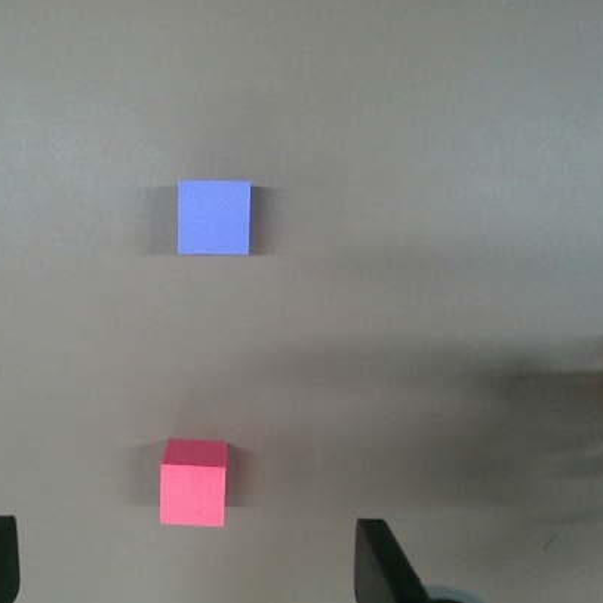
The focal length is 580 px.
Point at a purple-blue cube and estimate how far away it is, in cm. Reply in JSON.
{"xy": [212, 206], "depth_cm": 48.0}
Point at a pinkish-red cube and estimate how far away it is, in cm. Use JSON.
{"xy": [193, 462], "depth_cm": 54.2}
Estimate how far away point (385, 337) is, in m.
0.560
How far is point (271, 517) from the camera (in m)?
0.605
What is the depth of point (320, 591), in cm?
62.3
